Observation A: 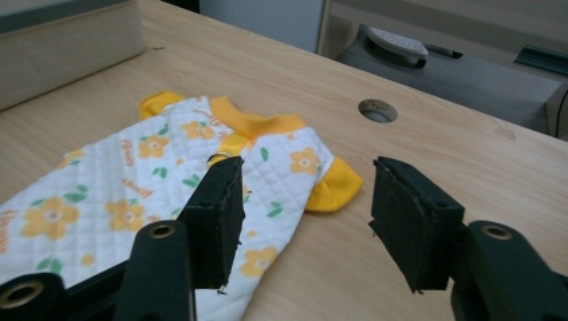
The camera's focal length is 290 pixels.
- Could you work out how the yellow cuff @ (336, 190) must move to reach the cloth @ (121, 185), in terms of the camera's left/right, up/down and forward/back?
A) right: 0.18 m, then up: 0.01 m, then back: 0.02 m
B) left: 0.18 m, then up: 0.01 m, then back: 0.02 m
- B
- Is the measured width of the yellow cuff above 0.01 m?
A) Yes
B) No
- A
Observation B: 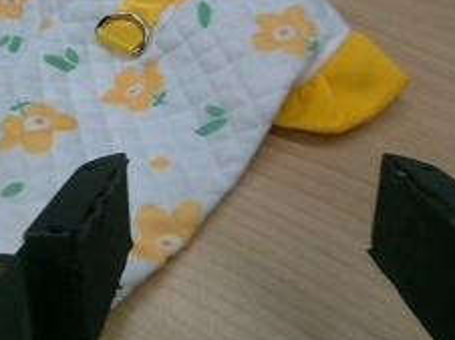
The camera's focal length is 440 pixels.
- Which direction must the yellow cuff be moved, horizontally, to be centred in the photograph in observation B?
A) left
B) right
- A
